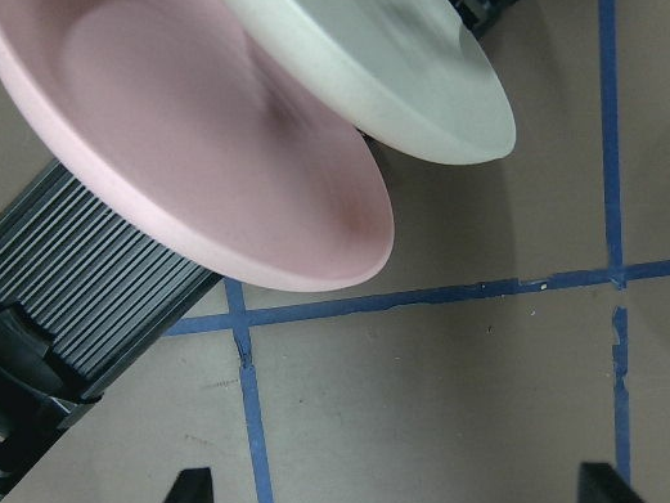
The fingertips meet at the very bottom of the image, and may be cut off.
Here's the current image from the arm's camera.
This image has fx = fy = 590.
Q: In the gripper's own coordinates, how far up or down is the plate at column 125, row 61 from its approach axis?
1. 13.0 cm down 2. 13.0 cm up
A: 2
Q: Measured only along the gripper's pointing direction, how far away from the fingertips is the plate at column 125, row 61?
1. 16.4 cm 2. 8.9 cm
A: 2
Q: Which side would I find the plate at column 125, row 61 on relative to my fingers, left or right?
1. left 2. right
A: 1
